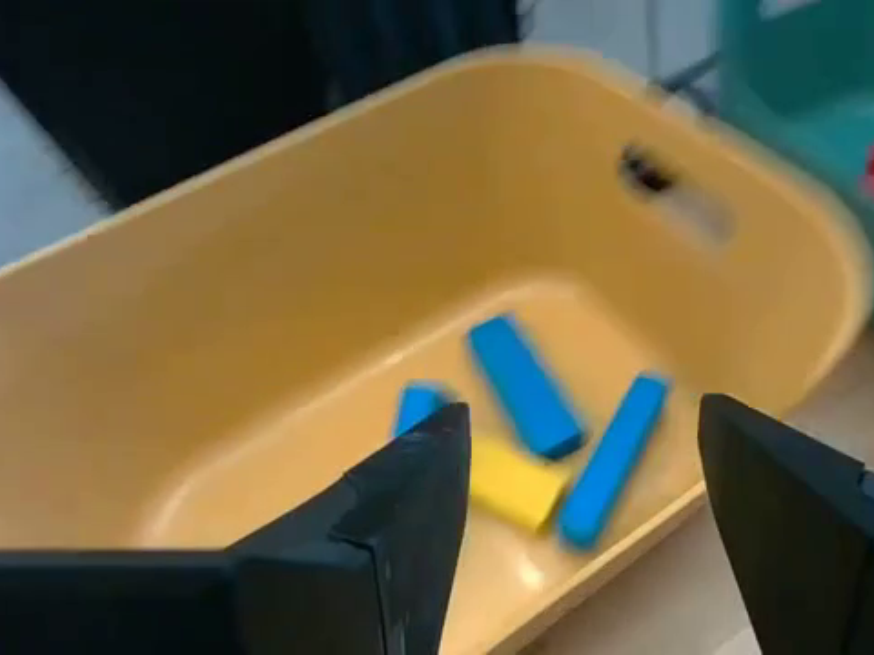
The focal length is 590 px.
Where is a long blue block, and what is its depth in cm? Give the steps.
Pixel: (585, 512)
Edges: (570, 542), (654, 377)
Size in pixels = √((654 − 570)² + (542 − 377)²) = 185 px
Actual size ≈ 7.6 cm
Depth = focal length × actual size / size in pixels = 590 × 7.6 / 185 = 24.2 cm
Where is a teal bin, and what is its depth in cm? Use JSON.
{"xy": [849, 71], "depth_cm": 36.0}
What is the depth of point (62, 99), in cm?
108.2
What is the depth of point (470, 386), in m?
0.283
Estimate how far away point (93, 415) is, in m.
0.232
